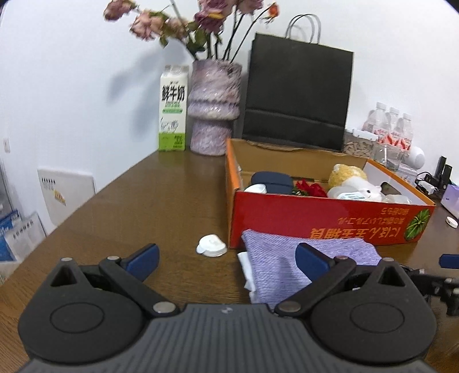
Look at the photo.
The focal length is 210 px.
If a spotlight crossed the photo starting at the right edge, would it light the orange-edged cardboard box located at column 380, row 223 after or before lighting the centre?
Before.
To spot the orange-edged cardboard box located at column 380, row 223 near the beginning of an edge-to-edge sweep of the photo, should the sweep begin at the right or left edge?
Right.
